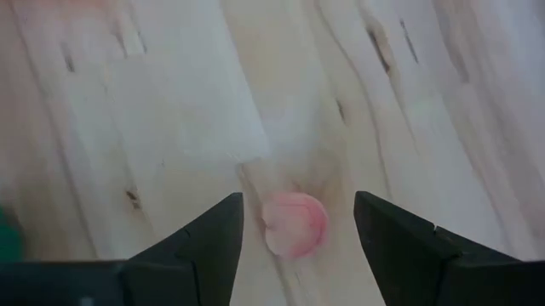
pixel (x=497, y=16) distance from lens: 17.4 centimeters
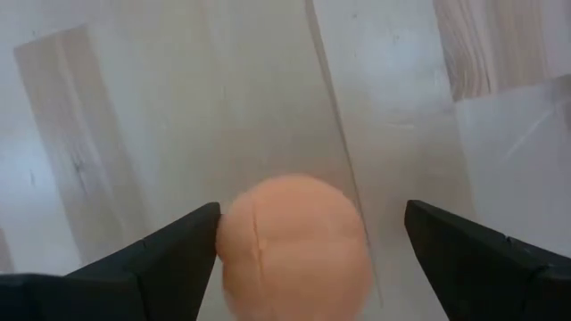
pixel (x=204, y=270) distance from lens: 9.0 centimeters
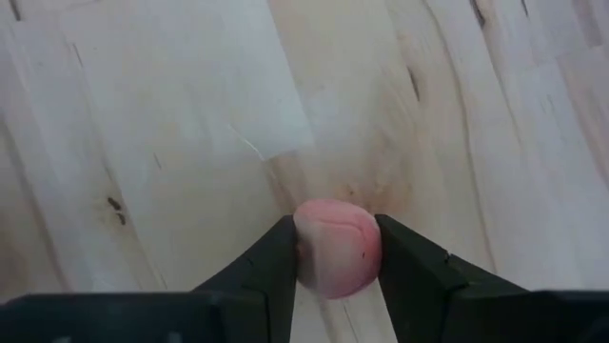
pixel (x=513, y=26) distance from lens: 12.5 centimeters
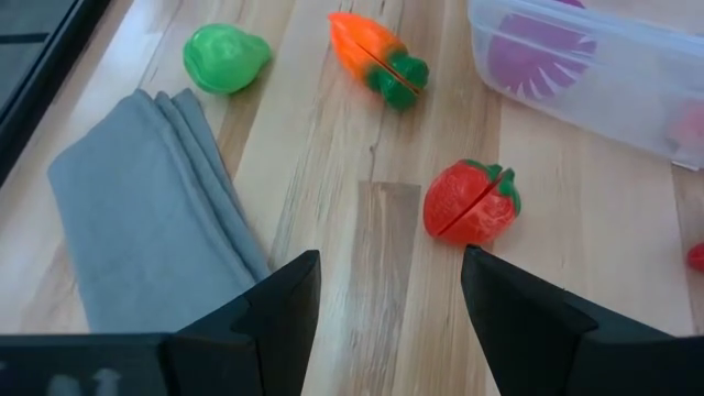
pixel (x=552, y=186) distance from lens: 20.1 centimeters
